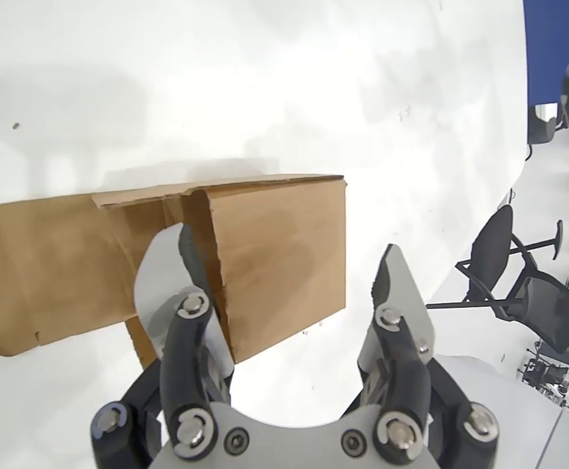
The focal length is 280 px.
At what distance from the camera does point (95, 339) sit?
0.160 meters

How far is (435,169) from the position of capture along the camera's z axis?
14.14 inches

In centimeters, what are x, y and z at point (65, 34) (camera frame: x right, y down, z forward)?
(-10.8, -9.9, 13.4)

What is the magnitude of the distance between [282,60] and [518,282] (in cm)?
183.2

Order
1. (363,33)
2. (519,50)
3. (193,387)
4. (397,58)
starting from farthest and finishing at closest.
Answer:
(519,50), (397,58), (363,33), (193,387)

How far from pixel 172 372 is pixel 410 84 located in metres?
0.345

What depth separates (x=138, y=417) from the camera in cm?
7.2

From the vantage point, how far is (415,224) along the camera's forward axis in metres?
0.355

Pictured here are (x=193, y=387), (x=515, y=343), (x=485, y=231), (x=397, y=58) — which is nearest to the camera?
(x=193, y=387)

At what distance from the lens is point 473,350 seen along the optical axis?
2845 mm

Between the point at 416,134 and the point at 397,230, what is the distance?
0.113 metres

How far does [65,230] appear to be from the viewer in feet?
0.472

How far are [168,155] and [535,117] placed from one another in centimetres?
265.5

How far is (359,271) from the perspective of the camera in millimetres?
304

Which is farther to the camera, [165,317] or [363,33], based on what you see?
[363,33]

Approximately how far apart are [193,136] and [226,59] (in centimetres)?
5.6

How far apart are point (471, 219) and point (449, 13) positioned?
11.83 inches

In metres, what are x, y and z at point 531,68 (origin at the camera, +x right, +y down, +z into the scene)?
(1.035, -0.704, 1.088)

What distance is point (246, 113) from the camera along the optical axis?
7.76 inches

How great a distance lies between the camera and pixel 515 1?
1.373ft

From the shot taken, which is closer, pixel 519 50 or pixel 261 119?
pixel 261 119

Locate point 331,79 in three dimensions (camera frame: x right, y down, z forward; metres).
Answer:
(0.039, -0.130, 0.236)

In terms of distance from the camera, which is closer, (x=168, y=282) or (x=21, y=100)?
(x=168, y=282)
